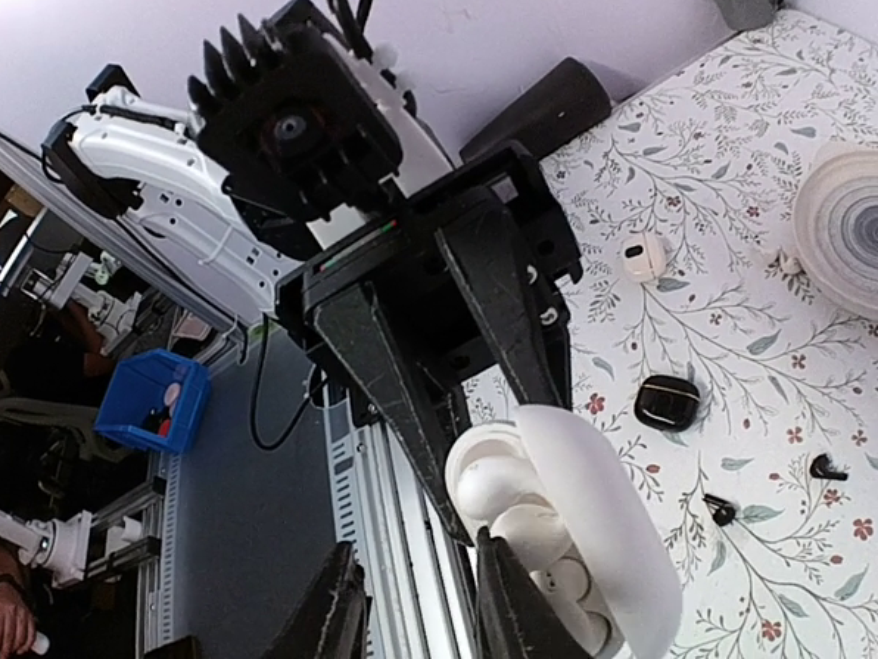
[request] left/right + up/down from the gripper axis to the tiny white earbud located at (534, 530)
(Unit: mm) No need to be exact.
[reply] right 24 millimeters, then up 4 millimeters
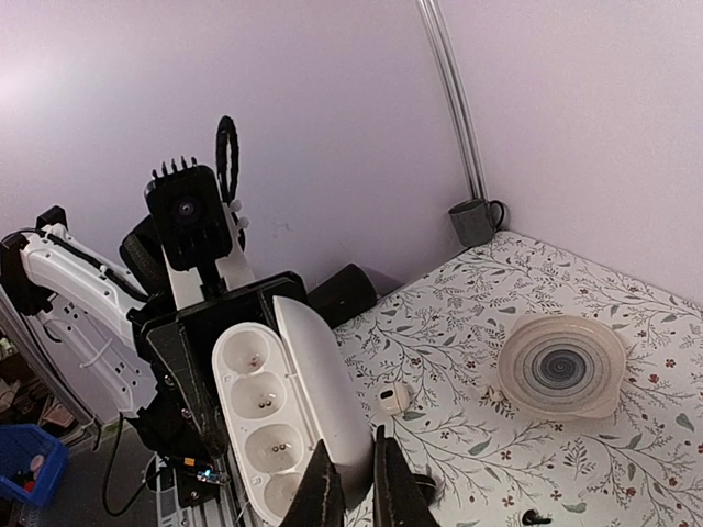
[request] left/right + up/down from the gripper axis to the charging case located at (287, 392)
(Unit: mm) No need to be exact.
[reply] left 20 millimeters, then up 10 millimeters
